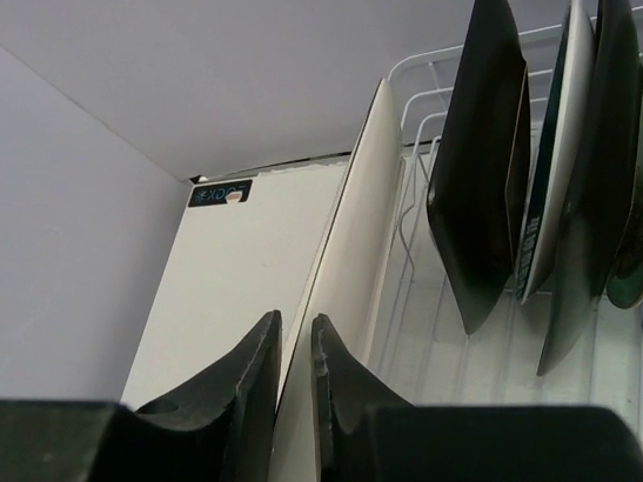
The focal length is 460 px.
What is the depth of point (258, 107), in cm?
52.7
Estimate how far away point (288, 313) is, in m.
0.50
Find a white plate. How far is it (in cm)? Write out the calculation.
Pixel: (548, 179)
Opposite edges: (524, 300), (585, 10)
Size in the image = √((585 − 524)² + (300 − 10)²) = 296 px
Actual size ≈ 16.3 cm
Depth = focal length × actual size ÷ size in the image = 460 × 16.3 ÷ 296 = 25.3 cm
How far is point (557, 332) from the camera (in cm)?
26.1
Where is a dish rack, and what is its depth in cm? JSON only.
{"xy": [622, 368], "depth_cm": 32.9}
